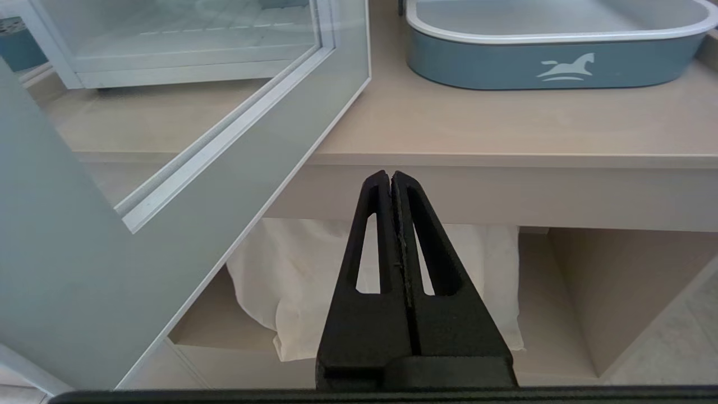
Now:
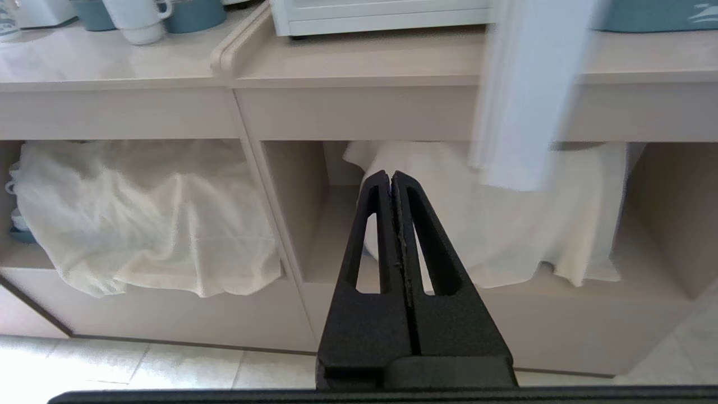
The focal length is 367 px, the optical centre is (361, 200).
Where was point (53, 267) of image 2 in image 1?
out of view
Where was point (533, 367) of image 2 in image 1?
out of view
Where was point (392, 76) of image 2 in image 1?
[159, 151]
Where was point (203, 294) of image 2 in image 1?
hidden
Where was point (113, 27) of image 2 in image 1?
out of view
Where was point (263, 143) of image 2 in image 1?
hidden
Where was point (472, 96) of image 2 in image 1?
hidden
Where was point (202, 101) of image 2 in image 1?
out of view
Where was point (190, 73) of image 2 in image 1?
out of view
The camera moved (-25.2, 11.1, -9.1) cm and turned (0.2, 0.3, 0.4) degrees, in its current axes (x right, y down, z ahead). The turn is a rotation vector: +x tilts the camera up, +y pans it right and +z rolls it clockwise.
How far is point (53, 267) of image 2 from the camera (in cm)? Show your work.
Match in image 1: out of view, so can't triangulate
Estimated depth: about 92.3 cm
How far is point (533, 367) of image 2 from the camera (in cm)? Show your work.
Match in image 1: out of view, so can't triangulate
Estimated depth: about 102.0 cm
